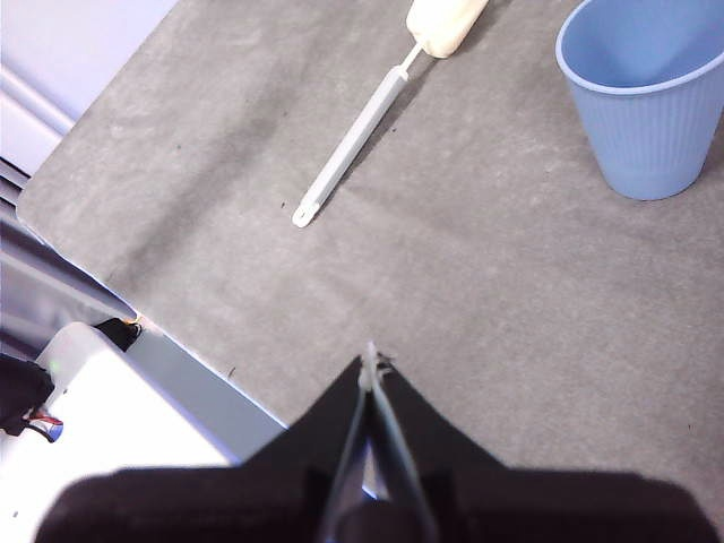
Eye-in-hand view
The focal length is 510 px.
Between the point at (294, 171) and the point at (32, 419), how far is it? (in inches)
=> 13.7 in
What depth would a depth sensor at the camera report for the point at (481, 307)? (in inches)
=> 13.2 in
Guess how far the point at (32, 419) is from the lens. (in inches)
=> 19.3 in
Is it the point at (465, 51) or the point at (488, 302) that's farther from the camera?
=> the point at (465, 51)
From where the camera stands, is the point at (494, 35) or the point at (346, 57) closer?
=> the point at (494, 35)
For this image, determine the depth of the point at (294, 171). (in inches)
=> 19.1 in
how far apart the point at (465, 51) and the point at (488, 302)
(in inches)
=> 9.8 in
